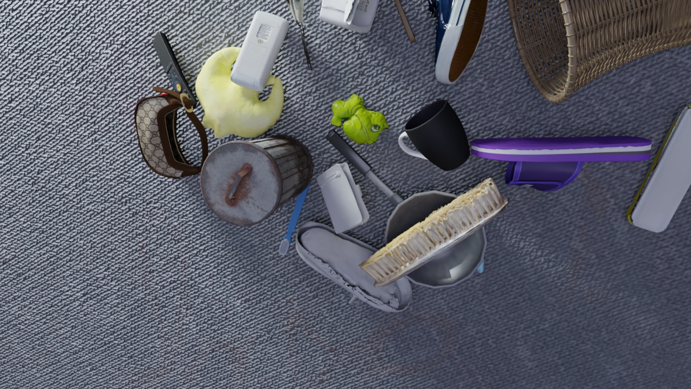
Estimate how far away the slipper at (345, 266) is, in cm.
92.1
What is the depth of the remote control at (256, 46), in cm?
84.7
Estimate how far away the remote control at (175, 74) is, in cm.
89.0
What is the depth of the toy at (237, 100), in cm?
88.1
